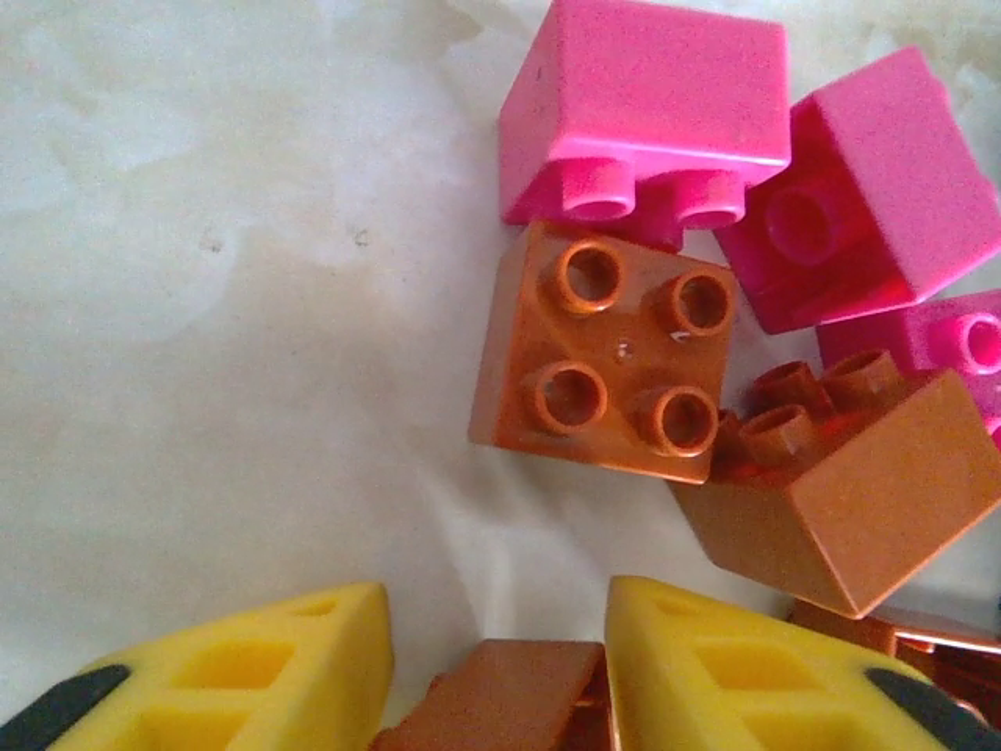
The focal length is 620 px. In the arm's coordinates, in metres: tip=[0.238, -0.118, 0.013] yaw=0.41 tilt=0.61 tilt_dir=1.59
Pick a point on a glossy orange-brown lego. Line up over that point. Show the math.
Glossy orange-brown lego: at (493, 698)
Spot straight below the gripper: (490, 600)
Offset right in the picture ≈ -0.005 m
Offset up in the picture ≈ -0.007 m
Picture right, in the arm's axes = (cos(yaw), sin(yaw)) = (cos(0.41), sin(0.41)) = (0.917, 0.399)
Picture up, in the arm's axes = (-sin(yaw), cos(yaw)) = (-0.399, 0.917)
Move = offset right · picture right + offset up · picture up = -0.005 · (0.917, 0.399) + (-0.007) · (-0.399, 0.917) = (-0.002, -0.008) m
Goal = tip + move = (0.238, -0.118) + (-0.002, -0.008) = (0.236, -0.126) m
Length of the move = √((-0.002)² + (-0.008)²) = 0.008 m
Lined up before moving (within 0.02 m)? 0.008 < 0.02, so yes
